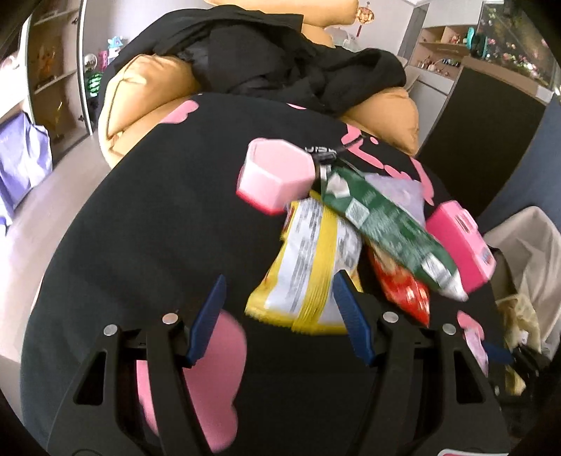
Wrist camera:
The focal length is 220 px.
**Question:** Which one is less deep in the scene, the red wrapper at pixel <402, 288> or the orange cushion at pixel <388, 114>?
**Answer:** Closer: the red wrapper

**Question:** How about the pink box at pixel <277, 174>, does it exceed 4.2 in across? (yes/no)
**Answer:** No

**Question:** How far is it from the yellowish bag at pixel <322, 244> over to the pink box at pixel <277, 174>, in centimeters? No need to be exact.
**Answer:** That's roughly 6 cm.

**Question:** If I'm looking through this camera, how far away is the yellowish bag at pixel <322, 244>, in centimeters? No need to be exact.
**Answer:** I'd say 14 cm.

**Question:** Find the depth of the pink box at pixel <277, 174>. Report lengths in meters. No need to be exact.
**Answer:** I'd estimate 0.16 m.

